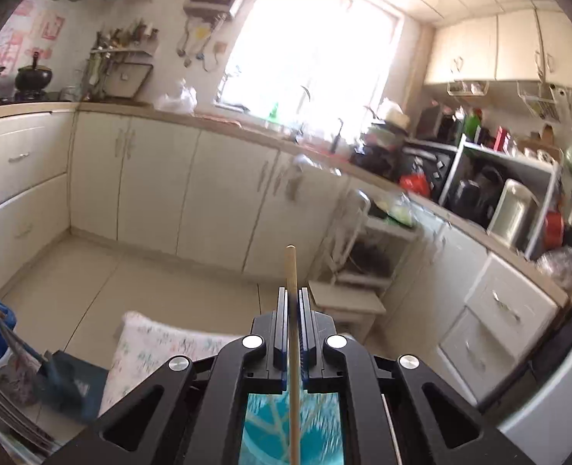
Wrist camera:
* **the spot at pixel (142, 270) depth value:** 1.078 m.
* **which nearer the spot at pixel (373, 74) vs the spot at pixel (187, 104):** The spot at pixel (187, 104).
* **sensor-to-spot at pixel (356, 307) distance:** 0.980 m.
